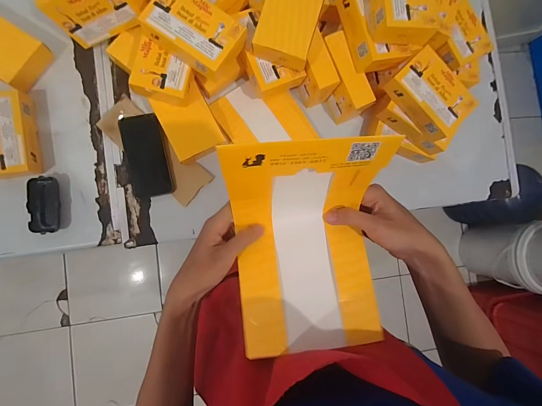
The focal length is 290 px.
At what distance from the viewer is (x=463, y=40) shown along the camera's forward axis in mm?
651

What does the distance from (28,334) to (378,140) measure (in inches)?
77.96

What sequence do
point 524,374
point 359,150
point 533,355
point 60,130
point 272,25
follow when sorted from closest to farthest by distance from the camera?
1. point 359,150
2. point 524,374
3. point 272,25
4. point 60,130
5. point 533,355

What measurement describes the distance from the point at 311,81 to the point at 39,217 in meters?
0.62

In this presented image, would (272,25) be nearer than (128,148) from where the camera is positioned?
Yes

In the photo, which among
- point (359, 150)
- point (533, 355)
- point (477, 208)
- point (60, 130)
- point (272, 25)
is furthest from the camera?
point (477, 208)

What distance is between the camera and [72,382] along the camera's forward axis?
1.45 m

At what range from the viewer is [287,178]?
1.154 feet

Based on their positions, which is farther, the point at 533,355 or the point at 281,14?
the point at 533,355

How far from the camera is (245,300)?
332 millimetres

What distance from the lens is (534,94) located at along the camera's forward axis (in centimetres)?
186.6

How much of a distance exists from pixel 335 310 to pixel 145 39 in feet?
1.88

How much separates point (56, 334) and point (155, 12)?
1585 millimetres

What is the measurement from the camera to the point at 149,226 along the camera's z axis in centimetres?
63.6

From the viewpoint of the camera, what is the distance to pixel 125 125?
61.6 centimetres

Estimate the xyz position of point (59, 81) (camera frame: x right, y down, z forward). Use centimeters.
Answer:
(-44.4, -25.5, 61.9)

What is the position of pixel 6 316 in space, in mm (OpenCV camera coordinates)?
(-1320, 568, 1471)

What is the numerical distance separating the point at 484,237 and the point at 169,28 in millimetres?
1719

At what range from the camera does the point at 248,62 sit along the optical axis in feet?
1.92

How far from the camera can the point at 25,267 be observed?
1.41 meters

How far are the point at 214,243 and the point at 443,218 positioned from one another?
165.6cm

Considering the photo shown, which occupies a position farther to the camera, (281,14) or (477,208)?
(477,208)

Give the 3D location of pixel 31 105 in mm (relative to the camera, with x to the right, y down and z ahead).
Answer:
(-487, -197, 598)
